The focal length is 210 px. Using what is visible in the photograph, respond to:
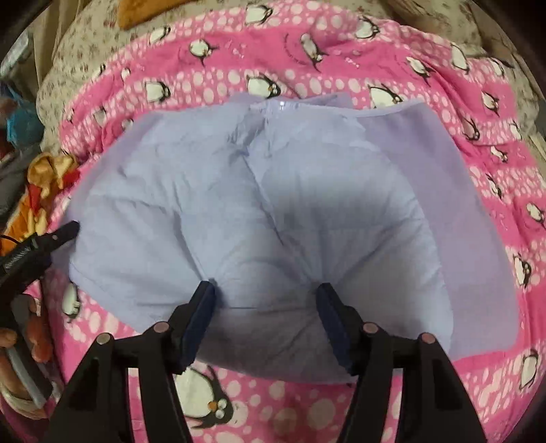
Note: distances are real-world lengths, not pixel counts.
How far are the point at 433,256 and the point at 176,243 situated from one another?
0.168m

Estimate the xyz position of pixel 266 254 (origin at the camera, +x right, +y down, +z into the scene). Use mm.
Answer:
(1, 12, 118)

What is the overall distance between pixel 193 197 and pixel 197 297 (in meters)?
0.078

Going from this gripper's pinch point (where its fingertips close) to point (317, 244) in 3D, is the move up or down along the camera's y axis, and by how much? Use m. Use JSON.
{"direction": "up", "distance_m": 0.030}

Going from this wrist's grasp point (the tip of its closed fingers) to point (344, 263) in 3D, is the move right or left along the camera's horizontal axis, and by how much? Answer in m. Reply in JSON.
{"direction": "right", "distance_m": 0.045}

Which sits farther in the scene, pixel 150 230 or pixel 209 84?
pixel 209 84

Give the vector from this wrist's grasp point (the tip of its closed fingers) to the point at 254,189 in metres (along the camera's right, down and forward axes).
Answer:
(-0.007, -0.066, 0.014)

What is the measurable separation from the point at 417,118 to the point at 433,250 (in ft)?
0.508

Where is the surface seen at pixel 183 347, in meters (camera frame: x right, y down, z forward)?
(-0.030, 0.042, 0.065)

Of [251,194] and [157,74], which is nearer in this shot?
[251,194]

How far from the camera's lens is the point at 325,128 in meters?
0.172

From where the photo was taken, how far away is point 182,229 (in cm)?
13.6

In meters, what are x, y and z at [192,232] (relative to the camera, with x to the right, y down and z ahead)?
(-0.047, 0.000, 0.133)

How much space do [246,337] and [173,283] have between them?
0.056 m

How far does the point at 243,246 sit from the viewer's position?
122mm

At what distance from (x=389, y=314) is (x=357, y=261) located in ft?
0.121

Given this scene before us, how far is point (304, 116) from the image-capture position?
0.599ft

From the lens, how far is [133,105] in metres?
0.284

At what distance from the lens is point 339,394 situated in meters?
0.095

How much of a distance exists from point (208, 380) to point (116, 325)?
9.6 cm

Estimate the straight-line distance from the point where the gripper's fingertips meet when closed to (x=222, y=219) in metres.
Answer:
0.053

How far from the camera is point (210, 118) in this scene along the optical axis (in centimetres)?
18.9

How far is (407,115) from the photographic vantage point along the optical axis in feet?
0.528

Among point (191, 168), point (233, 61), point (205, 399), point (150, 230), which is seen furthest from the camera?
point (233, 61)

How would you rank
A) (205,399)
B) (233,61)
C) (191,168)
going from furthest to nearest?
(233,61), (191,168), (205,399)

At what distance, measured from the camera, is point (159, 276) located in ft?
0.397

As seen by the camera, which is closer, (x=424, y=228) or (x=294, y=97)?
(x=424, y=228)
